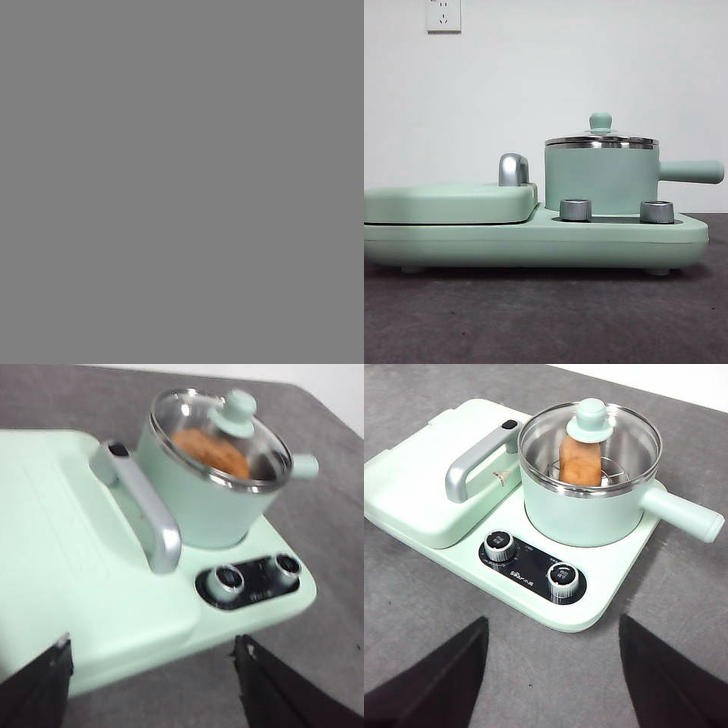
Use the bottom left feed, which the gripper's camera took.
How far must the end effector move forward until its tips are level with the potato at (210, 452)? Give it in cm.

31.4

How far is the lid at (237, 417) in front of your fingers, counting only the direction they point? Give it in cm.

31.0

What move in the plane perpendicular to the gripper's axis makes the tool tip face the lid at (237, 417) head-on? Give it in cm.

7.6 to the right, 5.1 up

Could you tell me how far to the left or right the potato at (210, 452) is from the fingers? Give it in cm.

5.3 to the right

